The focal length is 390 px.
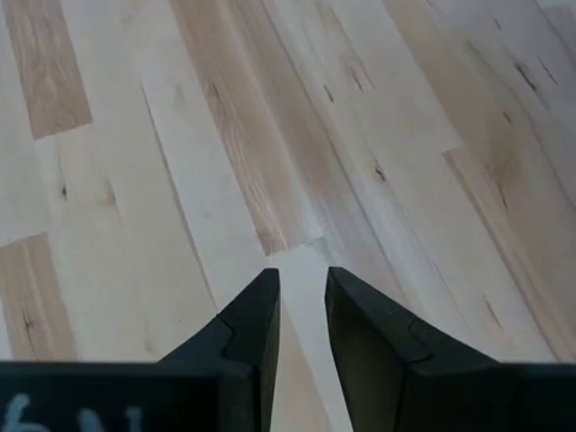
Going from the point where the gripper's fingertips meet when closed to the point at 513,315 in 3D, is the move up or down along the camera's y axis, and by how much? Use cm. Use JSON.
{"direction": "down", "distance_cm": 4.8}

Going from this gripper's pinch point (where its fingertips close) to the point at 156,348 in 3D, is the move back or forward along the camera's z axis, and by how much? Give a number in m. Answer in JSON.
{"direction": "forward", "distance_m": 0.138}

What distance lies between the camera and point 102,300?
0.254 metres

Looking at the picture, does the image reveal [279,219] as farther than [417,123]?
No

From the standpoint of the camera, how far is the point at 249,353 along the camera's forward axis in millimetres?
63

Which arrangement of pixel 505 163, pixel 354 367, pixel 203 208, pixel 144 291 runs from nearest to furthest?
pixel 354 367, pixel 144 291, pixel 203 208, pixel 505 163

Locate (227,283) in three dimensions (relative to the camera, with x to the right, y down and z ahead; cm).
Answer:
(-4.2, 4.6, 26.3)

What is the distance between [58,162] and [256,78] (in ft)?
0.540

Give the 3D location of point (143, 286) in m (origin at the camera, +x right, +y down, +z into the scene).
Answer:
(-0.098, 0.048, 0.259)

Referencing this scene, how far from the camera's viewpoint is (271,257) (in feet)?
0.889

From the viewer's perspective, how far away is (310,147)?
299 millimetres

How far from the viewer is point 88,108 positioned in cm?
29.6

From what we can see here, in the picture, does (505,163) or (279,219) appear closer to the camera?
(279,219)

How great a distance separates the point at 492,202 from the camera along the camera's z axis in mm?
294

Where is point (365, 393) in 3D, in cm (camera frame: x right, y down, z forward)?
(1.6, 3.7, 8.2)

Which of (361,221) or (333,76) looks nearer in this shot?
(361,221)

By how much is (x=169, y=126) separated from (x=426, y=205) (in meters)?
0.201

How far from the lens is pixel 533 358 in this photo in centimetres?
26.2

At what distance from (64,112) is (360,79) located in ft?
0.773

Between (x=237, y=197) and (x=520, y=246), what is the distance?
0.674ft

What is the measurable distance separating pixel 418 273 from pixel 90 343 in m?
0.224

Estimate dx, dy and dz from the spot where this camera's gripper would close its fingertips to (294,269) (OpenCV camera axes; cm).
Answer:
(-0.1, 1.7, 16.0)

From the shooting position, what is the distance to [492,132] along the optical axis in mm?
312

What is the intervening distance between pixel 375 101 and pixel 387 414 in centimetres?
27.9

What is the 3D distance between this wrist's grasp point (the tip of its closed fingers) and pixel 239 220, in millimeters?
173

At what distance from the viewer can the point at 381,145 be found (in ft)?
0.993

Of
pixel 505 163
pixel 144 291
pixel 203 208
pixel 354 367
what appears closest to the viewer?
pixel 354 367
